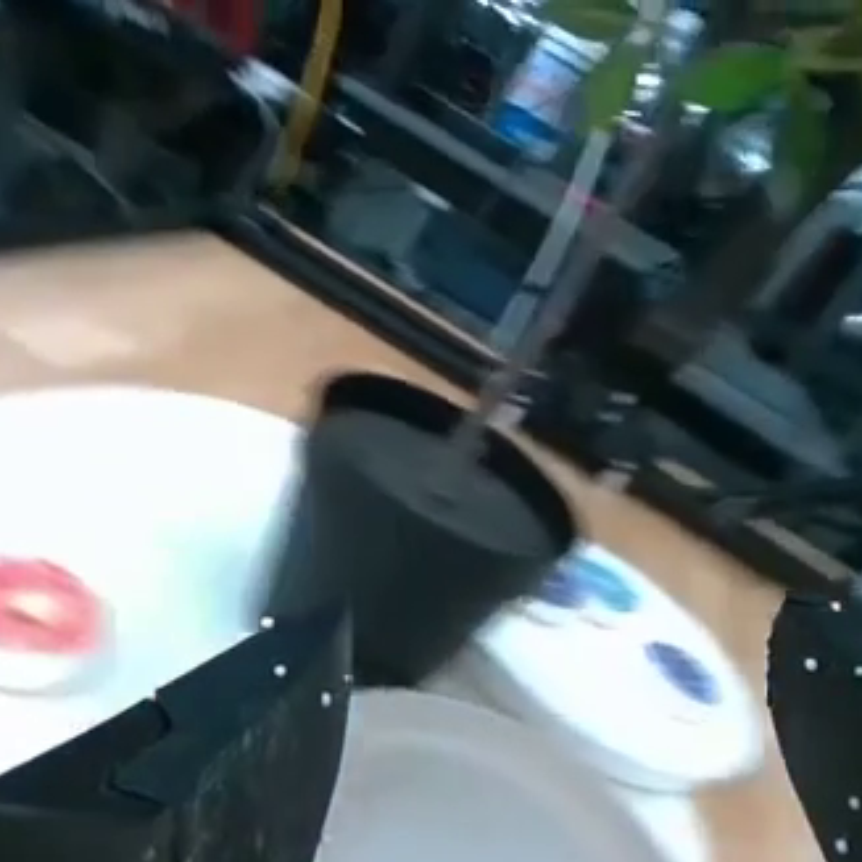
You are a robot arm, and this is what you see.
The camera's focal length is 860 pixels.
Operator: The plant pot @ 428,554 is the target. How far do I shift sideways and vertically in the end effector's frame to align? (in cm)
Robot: Left: 2.0 centimetres, then down: 6.6 centimetres
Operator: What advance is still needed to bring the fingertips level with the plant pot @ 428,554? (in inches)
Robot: 6.6 inches
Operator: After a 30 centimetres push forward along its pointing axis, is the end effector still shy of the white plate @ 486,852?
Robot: No
